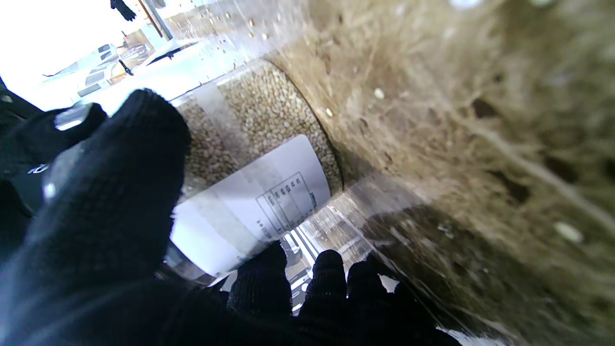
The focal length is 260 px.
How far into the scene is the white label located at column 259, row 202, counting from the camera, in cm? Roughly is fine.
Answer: 10 centimetres
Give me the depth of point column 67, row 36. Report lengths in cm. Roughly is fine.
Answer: 282 centimetres
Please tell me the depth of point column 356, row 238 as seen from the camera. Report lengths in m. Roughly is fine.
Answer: 0.15 metres
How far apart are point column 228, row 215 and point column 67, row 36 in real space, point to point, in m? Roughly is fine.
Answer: 4.09 metres
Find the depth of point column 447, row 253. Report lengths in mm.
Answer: 78 millimetres
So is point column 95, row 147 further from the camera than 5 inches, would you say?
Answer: no
